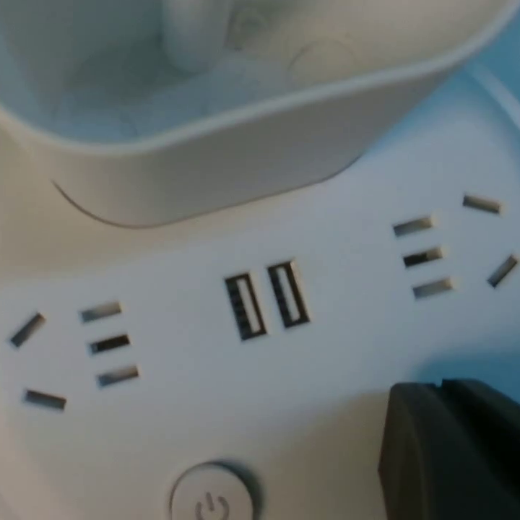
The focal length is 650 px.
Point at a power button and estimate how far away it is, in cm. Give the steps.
Pixel: (212, 497)
Edge pixels: (172, 491), (248, 491)
Size in the image = 248 - 172 = 76 px
True size: about 1.5 cm
Depth = focal length * true size / size in the image = 650 * 1.5 / 76 = 12.8 cm
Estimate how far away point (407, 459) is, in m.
0.102
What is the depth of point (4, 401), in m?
0.142
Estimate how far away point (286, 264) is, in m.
0.147
